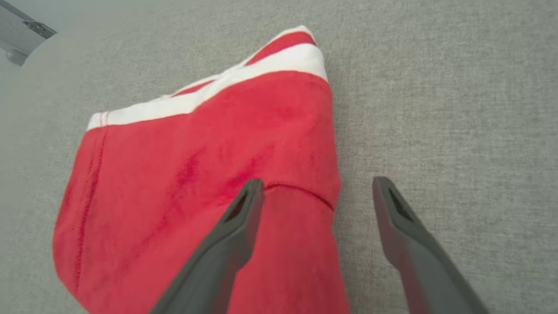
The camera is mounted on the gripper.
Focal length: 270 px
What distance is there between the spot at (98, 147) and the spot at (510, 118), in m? ~0.236 m
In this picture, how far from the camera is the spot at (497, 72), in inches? Roughly 5.0 in.
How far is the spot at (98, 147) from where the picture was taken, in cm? It's 18.4 cm away.
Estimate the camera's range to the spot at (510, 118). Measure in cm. Maybe 11.9 cm.
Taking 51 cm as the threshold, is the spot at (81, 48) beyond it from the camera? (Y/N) N.
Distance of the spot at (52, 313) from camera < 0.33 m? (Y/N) Y.
